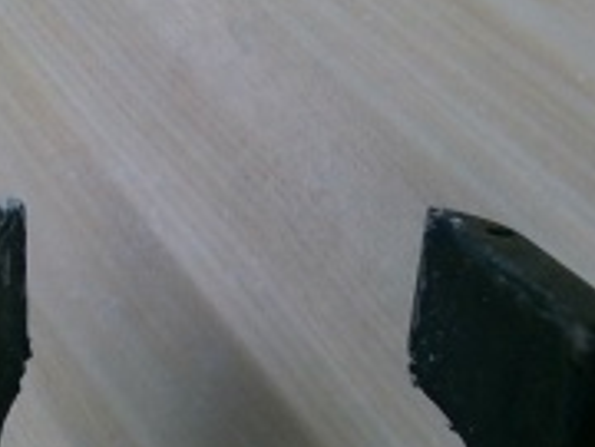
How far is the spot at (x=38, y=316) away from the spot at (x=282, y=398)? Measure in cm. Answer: 5.1
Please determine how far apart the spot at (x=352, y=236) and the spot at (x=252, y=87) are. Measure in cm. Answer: 3.9
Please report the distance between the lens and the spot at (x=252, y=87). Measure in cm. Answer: 15.9
